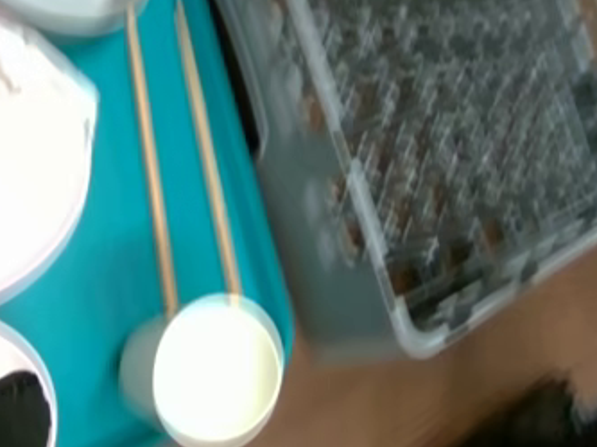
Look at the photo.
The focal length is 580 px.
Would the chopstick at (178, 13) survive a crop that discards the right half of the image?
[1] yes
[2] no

1

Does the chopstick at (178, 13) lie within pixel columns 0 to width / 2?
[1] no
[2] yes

2

